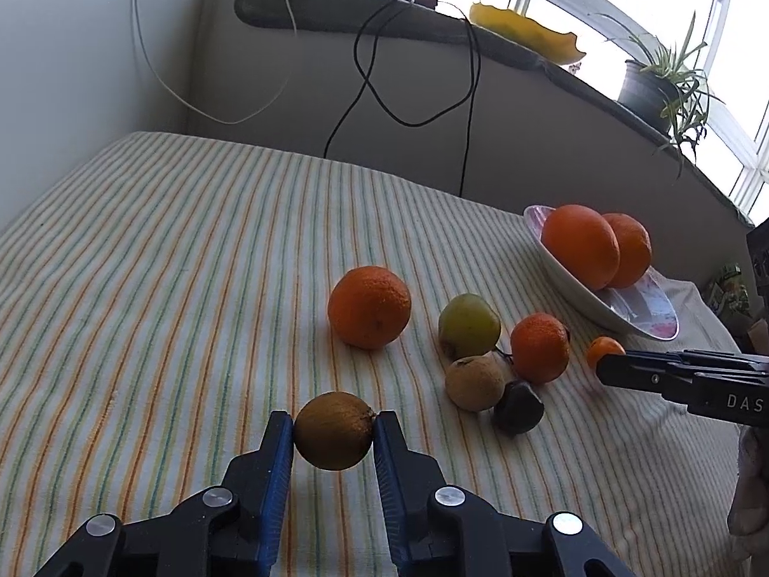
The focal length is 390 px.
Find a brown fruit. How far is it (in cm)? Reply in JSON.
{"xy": [332, 434], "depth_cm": 11.3}
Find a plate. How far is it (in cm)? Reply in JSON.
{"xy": [639, 308], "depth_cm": 28.1}
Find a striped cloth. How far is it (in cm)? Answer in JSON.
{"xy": [127, 337], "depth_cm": 15.7}
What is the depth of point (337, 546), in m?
0.12
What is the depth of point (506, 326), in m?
0.23
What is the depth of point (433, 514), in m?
0.07
